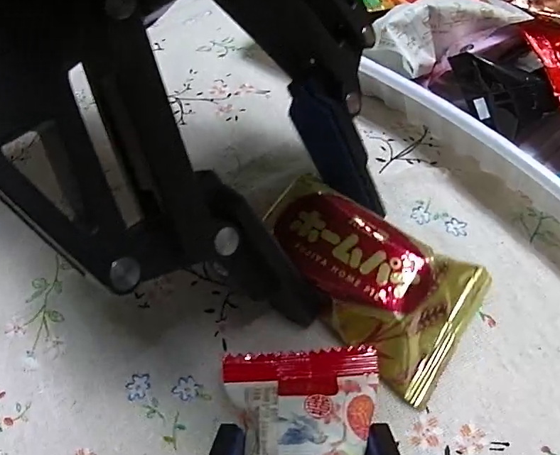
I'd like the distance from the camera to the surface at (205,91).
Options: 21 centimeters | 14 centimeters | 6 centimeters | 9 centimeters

21 centimeters

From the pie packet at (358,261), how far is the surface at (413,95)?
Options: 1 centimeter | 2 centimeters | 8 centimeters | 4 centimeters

8 centimeters

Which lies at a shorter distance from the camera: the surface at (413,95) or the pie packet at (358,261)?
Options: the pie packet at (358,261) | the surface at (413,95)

the pie packet at (358,261)

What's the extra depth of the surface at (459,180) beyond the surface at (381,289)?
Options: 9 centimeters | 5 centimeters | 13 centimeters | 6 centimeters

5 centimeters

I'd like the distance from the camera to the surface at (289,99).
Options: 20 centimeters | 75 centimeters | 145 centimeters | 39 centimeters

20 centimeters

